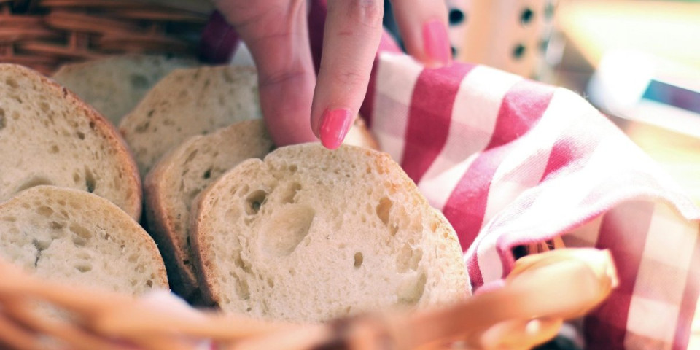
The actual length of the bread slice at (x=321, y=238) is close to 88 mm.
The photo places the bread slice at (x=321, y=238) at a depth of 306 mm.
